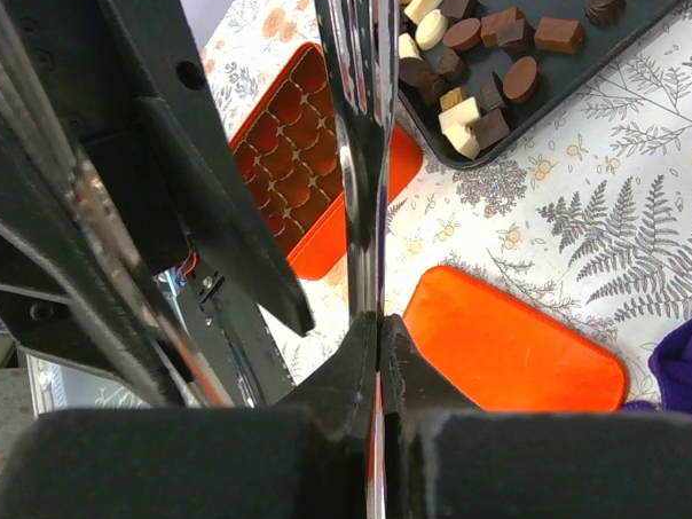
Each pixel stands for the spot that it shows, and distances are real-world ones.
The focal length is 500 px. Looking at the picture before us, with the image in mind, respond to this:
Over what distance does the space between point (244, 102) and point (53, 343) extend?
0.58m

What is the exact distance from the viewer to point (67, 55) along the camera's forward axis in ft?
0.50

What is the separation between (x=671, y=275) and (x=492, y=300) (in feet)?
0.41

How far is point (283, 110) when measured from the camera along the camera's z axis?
0.54 meters

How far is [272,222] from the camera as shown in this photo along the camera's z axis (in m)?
0.53

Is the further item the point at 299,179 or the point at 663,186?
the point at 299,179

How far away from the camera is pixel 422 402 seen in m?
0.08

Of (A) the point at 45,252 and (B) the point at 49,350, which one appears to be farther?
(B) the point at 49,350

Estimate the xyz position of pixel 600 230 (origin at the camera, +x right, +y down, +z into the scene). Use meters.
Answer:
(0.186, -0.021, 0.347)

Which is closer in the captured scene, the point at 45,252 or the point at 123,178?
the point at 45,252

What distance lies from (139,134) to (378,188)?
0.302ft

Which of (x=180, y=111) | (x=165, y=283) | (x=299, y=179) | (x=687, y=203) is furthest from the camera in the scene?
(x=165, y=283)

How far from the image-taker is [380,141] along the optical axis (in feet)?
0.38

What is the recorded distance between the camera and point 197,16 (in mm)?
776

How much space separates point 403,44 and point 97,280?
43.5 cm

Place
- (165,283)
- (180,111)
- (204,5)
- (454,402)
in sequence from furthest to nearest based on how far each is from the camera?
(204,5)
(165,283)
(180,111)
(454,402)

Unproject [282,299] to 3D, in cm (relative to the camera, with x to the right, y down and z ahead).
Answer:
(-1.6, 1.1, 13.2)

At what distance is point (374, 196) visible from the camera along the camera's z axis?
4.82 inches

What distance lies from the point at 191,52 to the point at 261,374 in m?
0.45

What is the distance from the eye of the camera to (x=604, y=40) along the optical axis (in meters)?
0.37

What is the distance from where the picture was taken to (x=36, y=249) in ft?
0.38

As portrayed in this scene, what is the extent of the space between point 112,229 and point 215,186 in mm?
27

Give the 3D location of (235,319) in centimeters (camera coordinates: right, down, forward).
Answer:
(-13.1, 7.1, 60.3)
